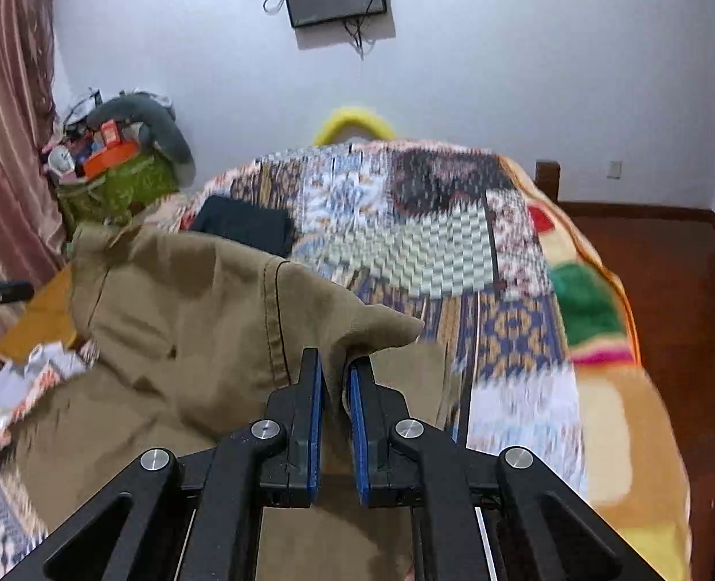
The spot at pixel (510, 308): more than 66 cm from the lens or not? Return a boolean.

False

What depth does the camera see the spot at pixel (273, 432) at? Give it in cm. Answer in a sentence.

The spot at pixel (273, 432) appears at a camera distance of 7.7 cm.

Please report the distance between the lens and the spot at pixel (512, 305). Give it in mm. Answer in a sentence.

The z-distance from the camera to the spot at pixel (512, 305) is 388 mm.

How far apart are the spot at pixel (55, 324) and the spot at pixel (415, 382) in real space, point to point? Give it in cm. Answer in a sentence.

The estimated distance from the spot at pixel (415, 382) to the spot at pixel (55, 324) is 77.4 cm.

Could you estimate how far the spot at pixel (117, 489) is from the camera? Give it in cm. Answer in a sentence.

From where the picture was taken, the spot at pixel (117, 489) is about 5.3 cm away.

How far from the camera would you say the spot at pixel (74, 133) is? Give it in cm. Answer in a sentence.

Looking through the camera, the spot at pixel (74, 133) is about 134.7 cm away.

